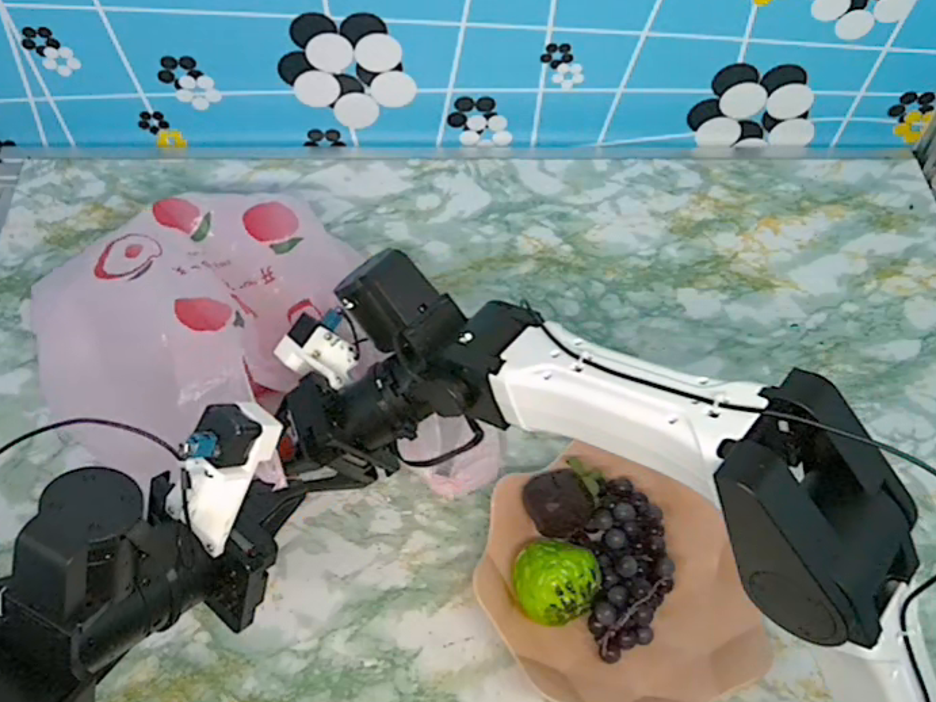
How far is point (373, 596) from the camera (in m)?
0.890
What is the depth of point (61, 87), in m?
1.202
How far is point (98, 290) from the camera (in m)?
0.879
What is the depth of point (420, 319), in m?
0.739
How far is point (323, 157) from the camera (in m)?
1.247
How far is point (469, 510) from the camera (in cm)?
94.1
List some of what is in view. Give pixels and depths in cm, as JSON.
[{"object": "purple grape bunch", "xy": [631, 599], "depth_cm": 83.0}]
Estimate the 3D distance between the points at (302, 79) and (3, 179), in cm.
40.1
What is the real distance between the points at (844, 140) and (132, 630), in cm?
104.3
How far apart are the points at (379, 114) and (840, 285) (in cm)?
56.9
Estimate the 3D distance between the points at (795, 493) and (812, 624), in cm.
8.1
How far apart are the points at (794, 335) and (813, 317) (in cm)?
3.6
